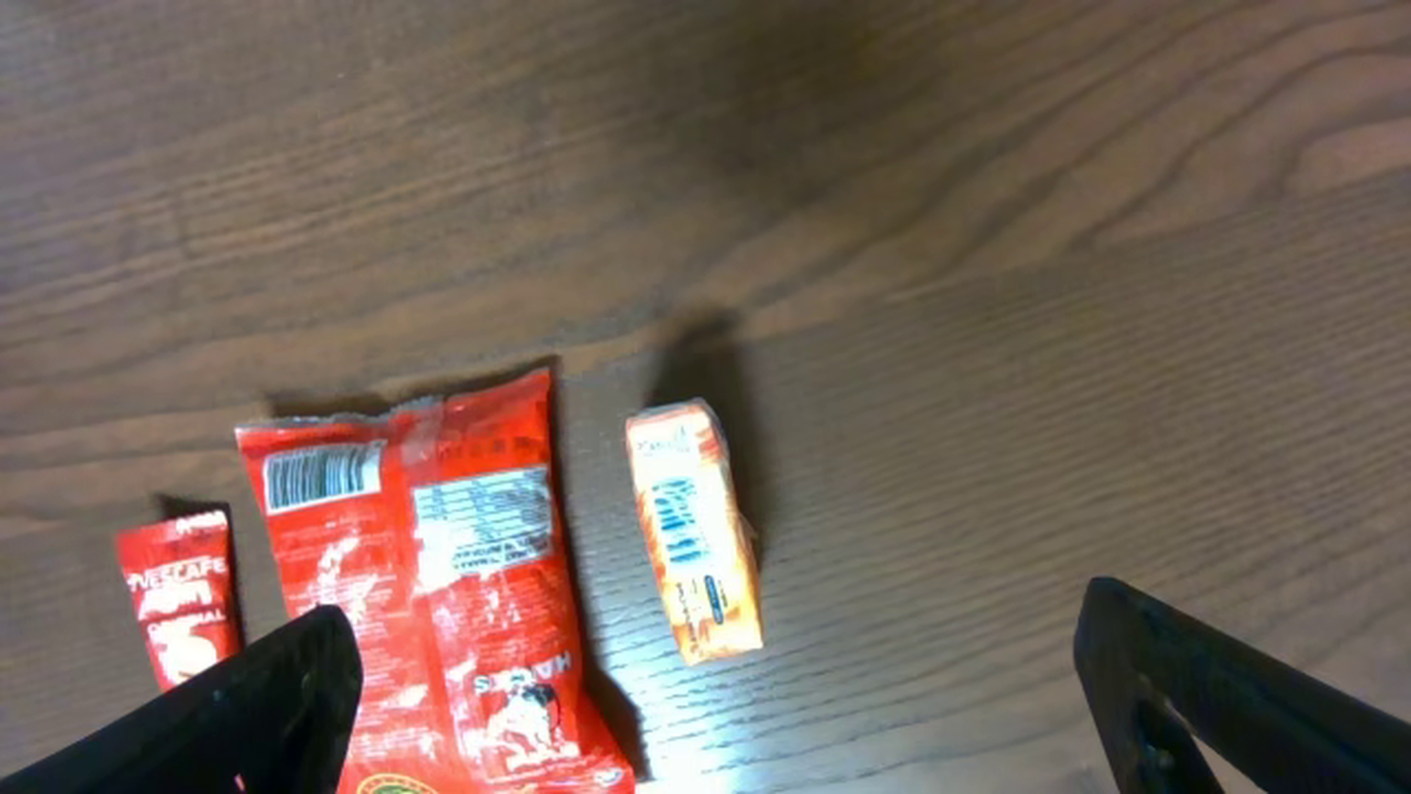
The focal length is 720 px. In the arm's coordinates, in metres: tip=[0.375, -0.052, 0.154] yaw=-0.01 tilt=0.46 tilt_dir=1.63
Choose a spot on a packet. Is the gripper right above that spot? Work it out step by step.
Packet: at (688, 514)
Going straight down, the gripper lands at: (714, 526)
Offset right in the image ~ -0.007 m
Offset up in the image ~ 0.003 m
Image right, in the arm's axes = (cos(yaw), sin(yaw)) = (cos(-0.01), sin(-0.01)) = (1.000, -0.010)
Image up, in the arm's axes = (-sin(yaw), cos(yaw)) = (0.010, 1.000)
Move = offset right * image right + offset up * image up = -0.007 * (1.000, -0.010) + 0.003 * (0.010, 1.000) = (-0.007, 0.003) m
New position = tip + move = (0.375, -0.052) + (-0.007, 0.003) = (0.368, -0.049) m
Length of the move = sqrt((-0.007)**2 + 0.003**2) = 0.008 m
Lined up (within 0.02 m)? 0.008 < 0.02, so yes
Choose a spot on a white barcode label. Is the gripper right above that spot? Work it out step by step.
White barcode label: at (316, 475)
Going straight down, the gripper lands at: (714, 526)
Offset right in the image ~ -0.132 m
Offset up in the image ~ 0.012 m
Image right, in the arm's axes = (cos(yaw), sin(yaw)) = (cos(-0.01), sin(-0.01)) = (1.000, -0.010)
Image up, in the arm's axes = (-sin(yaw), cos(yaw)) = (0.010, 1.000)
Move = offset right * image right + offset up * image up = -0.132 * (1.000, -0.010) + 0.012 * (0.010, 1.000) = (-0.132, 0.013) m
New position = tip + move = (0.375, -0.052) + (-0.132, 0.013) = (0.243, -0.039) m
Length of the move = sqrt((-0.132)**2 + 0.013**2) = 0.133 m
Lined up (within 0.02 m)? 0.133 >= 0.02, so no
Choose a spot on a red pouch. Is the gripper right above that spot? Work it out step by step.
Red pouch: at (173, 552)
Going straight down, the gripper lands at: (714, 526)
Offset right in the image ~ -0.198 m
Offset up in the image ~ -0.019 m
Image right, in the arm's axes = (cos(yaw), sin(yaw)) = (cos(-0.01), sin(-0.01)) = (1.000, -0.010)
Image up, in the arm's axes = (-sin(yaw), cos(yaw)) = (0.010, 1.000)
Move = offset right * image right + offset up * image up = -0.198 * (1.000, -0.010) + (-0.019) * (0.010, 1.000) = (-0.198, -0.017) m
New position = tip + move = (0.375, -0.052) + (-0.198, -0.017) = (0.177, -0.069) m
Length of the move = sqrt((-0.198)**2 + (-0.017)**2) = 0.199 m
Lined up (within 0.02 m)? 0.199 >= 0.02, so no
